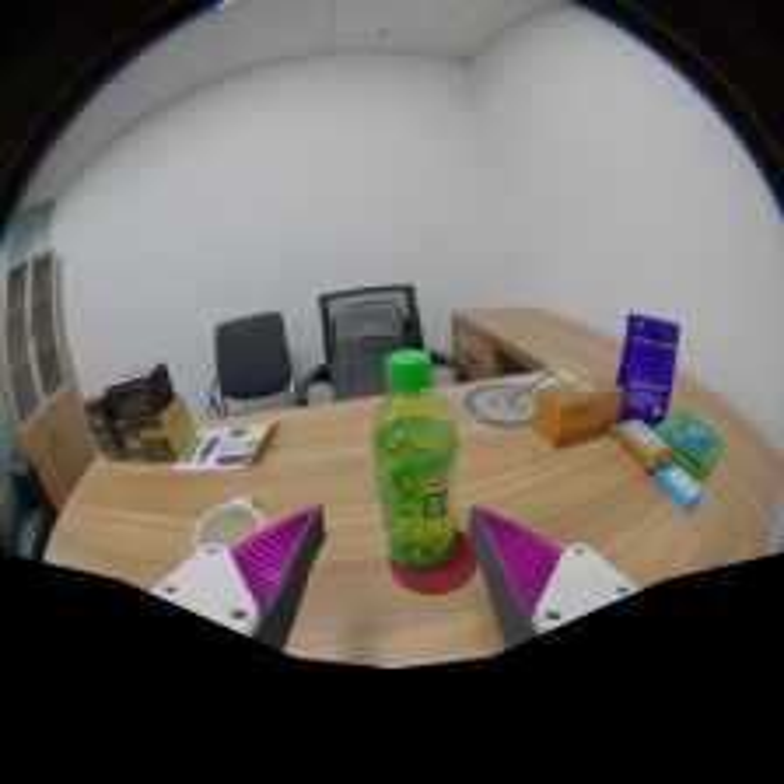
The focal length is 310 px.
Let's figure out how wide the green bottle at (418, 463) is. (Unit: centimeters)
5.2 cm
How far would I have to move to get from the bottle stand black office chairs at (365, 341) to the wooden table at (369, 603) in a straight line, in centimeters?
100.9 cm
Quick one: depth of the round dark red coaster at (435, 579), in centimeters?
24.4 cm
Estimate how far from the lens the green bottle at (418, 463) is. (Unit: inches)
7.6 in
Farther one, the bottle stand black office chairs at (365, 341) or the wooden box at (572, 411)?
the bottle stand black office chairs
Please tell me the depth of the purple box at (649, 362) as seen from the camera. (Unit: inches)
15.1 in
